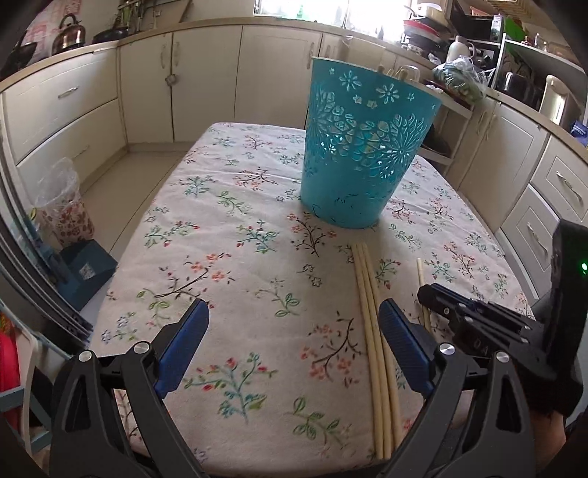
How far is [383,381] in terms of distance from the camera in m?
0.122

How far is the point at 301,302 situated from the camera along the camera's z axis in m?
0.165

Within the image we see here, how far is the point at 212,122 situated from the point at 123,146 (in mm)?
637

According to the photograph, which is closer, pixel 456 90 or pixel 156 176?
pixel 456 90

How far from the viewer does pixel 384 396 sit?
11.4cm

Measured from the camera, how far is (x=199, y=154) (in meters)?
0.298

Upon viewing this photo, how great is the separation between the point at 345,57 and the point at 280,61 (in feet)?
0.981

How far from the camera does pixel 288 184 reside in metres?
0.277

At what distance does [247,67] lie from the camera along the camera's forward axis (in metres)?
0.829

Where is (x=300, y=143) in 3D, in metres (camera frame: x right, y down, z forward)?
(0.015, -0.169, 0.375)

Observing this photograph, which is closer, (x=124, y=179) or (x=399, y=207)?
(x=399, y=207)

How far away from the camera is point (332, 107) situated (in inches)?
6.26

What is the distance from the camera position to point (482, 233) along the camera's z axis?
276 millimetres

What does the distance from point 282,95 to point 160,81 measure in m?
0.664

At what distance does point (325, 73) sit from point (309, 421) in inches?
9.65

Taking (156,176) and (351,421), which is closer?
(351,421)

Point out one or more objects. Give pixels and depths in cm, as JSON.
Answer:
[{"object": "flowered cloth", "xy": [221, 228], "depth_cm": 20.6}]

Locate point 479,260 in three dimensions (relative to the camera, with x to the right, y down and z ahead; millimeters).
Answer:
(256, 30, 230)
